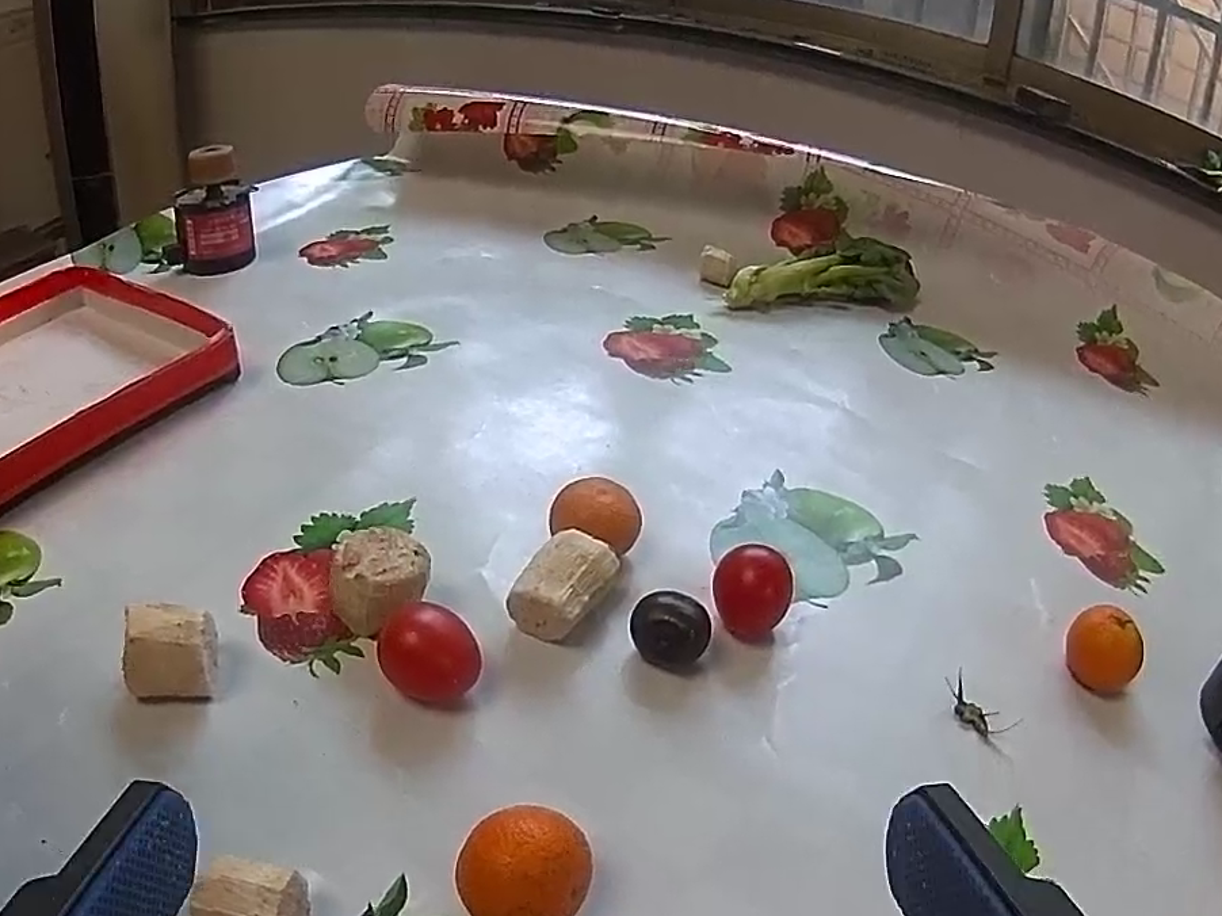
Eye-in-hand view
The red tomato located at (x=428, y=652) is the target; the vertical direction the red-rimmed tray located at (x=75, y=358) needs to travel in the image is down.
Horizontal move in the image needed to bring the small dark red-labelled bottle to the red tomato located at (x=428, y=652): right.
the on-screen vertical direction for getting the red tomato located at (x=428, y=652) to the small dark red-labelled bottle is up
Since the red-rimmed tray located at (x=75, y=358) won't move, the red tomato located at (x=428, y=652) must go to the left in the image to meet it.
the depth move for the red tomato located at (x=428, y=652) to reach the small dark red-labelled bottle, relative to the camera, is farther
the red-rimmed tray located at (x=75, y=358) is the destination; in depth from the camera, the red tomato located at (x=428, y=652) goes farther
